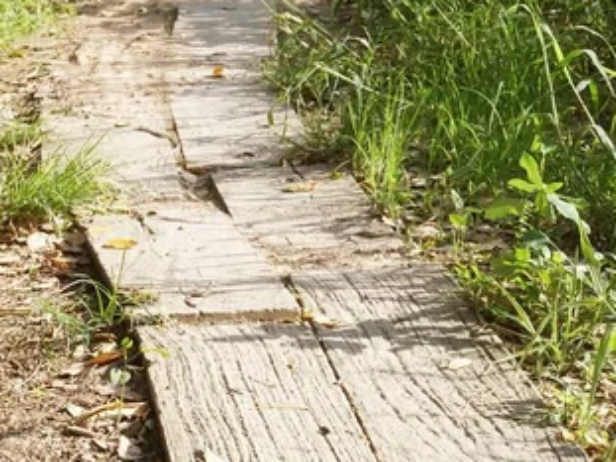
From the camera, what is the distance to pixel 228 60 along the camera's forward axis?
6973 mm

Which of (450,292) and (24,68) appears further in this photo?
(24,68)

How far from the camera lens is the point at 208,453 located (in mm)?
3469

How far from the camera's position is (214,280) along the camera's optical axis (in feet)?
14.6

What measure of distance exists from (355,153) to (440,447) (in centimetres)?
210

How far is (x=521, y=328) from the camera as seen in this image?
4.12m

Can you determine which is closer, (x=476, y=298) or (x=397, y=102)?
(x=476, y=298)

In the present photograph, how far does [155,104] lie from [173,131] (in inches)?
15.4

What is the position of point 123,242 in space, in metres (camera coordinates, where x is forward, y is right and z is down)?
(4.74, -0.53, 0.03)

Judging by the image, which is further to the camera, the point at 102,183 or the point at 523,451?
the point at 102,183

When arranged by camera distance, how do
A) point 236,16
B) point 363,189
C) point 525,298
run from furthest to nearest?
point 236,16 > point 363,189 > point 525,298

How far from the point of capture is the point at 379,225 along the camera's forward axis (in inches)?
194

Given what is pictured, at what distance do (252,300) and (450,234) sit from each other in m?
0.82

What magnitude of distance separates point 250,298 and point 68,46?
3.35m

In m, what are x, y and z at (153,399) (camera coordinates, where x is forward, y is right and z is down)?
(3.77, -0.35, 0.39)

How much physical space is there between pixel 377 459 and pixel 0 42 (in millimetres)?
4348

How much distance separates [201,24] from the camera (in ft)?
25.2

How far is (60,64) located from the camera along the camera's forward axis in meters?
7.01

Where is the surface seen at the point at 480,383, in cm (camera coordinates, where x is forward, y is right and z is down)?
(377, 40, 35)

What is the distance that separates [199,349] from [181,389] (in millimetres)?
226

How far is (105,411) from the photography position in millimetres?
3858

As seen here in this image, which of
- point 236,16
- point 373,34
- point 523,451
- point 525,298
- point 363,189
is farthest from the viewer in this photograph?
point 236,16

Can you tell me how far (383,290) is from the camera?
14.2 ft
